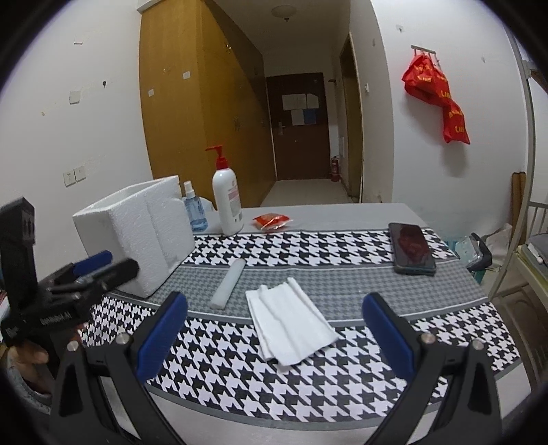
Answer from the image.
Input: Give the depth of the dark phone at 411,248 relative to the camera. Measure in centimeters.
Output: 31.8 cm
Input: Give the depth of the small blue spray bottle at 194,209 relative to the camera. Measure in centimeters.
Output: 48.8 cm
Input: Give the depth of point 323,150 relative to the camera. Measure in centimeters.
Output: 358.4 cm
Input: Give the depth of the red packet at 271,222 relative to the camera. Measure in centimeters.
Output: 45.3 cm
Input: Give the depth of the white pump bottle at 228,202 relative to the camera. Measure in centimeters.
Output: 43.7 cm
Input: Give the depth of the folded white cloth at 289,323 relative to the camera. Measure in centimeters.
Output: 22.4 cm
